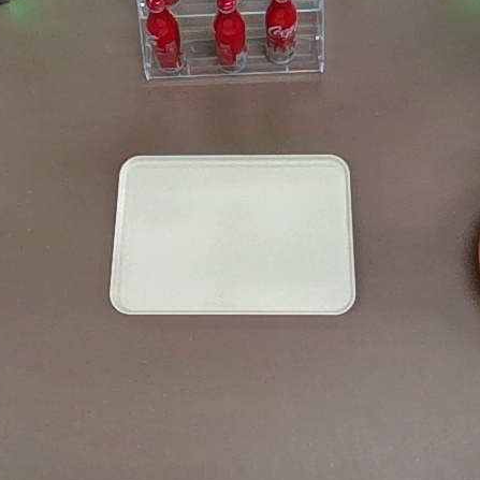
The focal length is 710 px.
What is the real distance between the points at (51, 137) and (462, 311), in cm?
72.4
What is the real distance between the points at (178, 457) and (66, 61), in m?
0.70
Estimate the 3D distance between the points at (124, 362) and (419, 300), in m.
0.45
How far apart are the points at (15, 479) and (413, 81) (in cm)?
88.1
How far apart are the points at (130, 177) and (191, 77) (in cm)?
21.2
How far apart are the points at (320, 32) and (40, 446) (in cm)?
80.4
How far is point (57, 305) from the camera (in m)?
1.09
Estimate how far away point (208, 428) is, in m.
1.01
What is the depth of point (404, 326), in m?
1.05
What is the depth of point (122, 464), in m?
1.00
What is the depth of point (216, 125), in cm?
119.9
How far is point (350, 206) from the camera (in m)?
1.12
